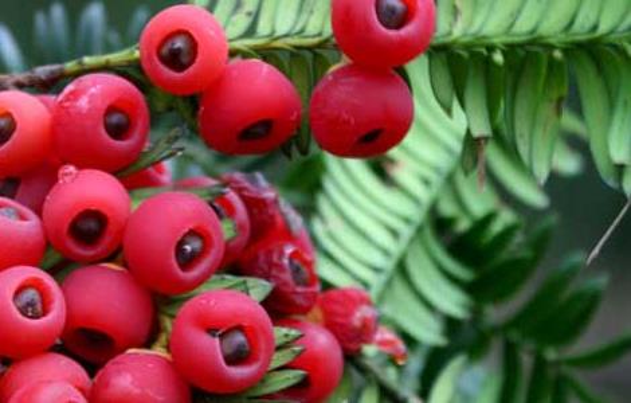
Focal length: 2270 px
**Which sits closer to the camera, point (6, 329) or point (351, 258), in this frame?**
Point (6, 329) is closer.

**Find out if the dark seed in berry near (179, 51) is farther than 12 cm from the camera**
yep

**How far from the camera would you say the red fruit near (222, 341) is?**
I'd estimate 22.4 cm.

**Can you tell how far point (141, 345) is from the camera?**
That's 23.1 cm.

